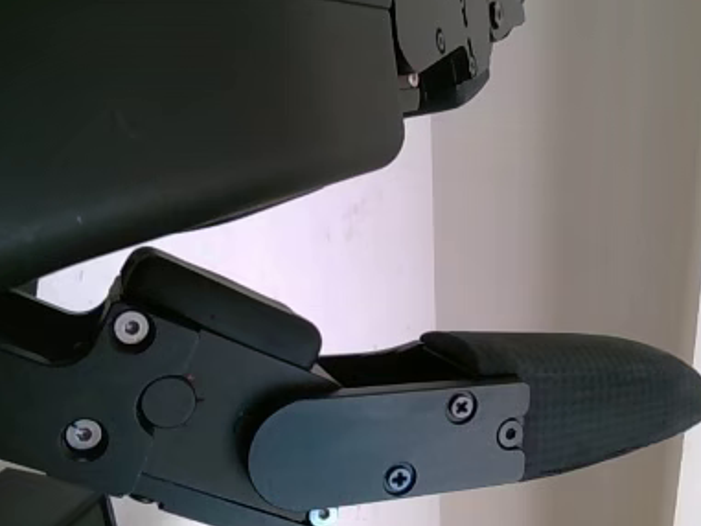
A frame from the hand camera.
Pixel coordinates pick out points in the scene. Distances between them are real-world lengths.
distance from the spot at pixel (267,263) to the spot at pixel (503,512) is roughly 27.9 cm
The vector from the spot at pixel (694,28) to the spot at pixel (679,273) has a length of 12.3 cm.
Seen from the camera, the spot at pixel (679,273) lies at a depth of 38.9 cm.
Out of the spot at pixel (208,302) and the spot at pixel (543,144), closest to the camera is the spot at pixel (208,302).
The spot at pixel (208,302) and the spot at pixel (543,144) sit about 35.9 cm from each other.
